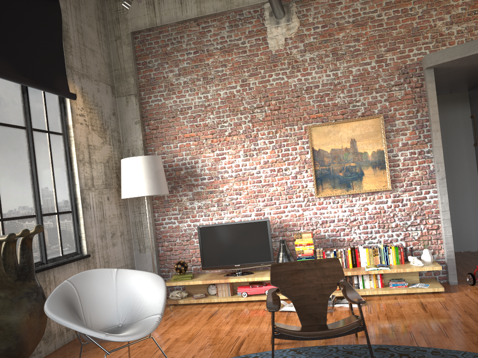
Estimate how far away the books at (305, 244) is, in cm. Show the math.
Edges: (294, 245), (313, 243)
True span ≈ 27.1 cm
Span in pixels = √((313 - 294)² + (245 - 243)²) = 19 px
Focal length ≈ 410 px
Distance from the camera = focal length × true span / span in pixels = 410 × 27.1 / 19 = 584.8 cm
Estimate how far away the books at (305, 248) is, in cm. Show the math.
Edges: (295, 248), (314, 247)
True span ≈ 27.4 cm
Span in pixels = √((314 - 295)² + (248 - 247)²) = 19 px
Distance from the camera = focal length × true span / span in pixels = 410 × 27.4 / 19 = 591.3 cm
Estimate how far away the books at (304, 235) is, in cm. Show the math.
Edges: (294, 236), (313, 234)
True span ≈ 27.5 cm
Span in pixels = √((313 - 294)² + (236 - 234)²) = 19 px
Distance from the camera = focal length × true span / span in pixels = 410 × 27.5 / 19 = 593.4 cm
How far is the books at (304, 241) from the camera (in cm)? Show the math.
Edges: (294, 241), (312, 241)
True span ≈ 26.2 cm
Span in pixels = 312 - 294 = 18 px
Distance from the camera = focal length × true span / span in pixels = 410 × 26.2 / 18 = 596.8 cm
